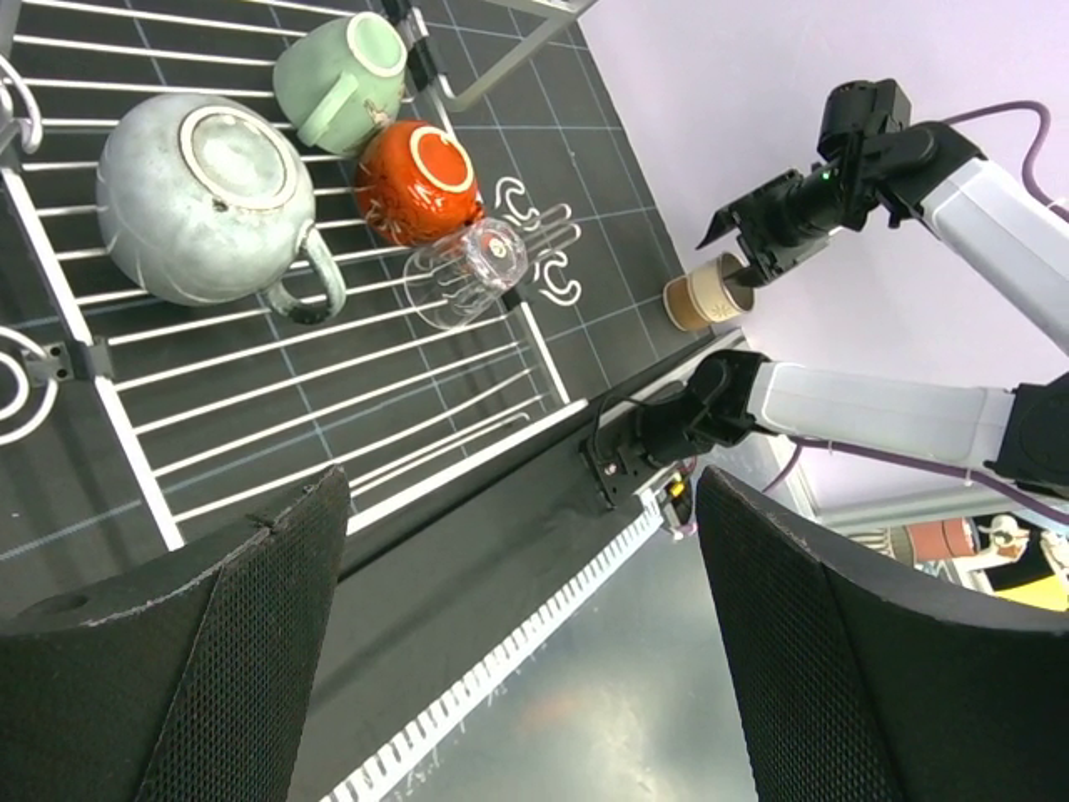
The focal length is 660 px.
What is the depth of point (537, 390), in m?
0.595
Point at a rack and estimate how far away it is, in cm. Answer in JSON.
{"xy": [231, 401], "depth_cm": 40.0}
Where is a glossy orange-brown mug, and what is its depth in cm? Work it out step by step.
Position in the image: (418, 187)
Opposite edges: (387, 127), (440, 238)
Size in the image = √((440 - 387)² + (238 - 127)²) = 123 px
Physical size ≈ 7.9 cm
Depth = focal length × physical size / size in the image = 660 × 7.9 / 123 = 42.4 cm
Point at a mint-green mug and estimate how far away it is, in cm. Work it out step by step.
Position in the image: (339, 79)
Opposite edges: (289, 119), (404, 50)
Size in the image = √((404 - 289)² + (119 - 50)²) = 134 px
Physical size ≈ 8.9 cm
Depth = focal length × physical size / size in the image = 660 × 8.9 / 134 = 43.8 cm
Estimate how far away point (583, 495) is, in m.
0.596
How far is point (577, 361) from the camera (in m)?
0.646
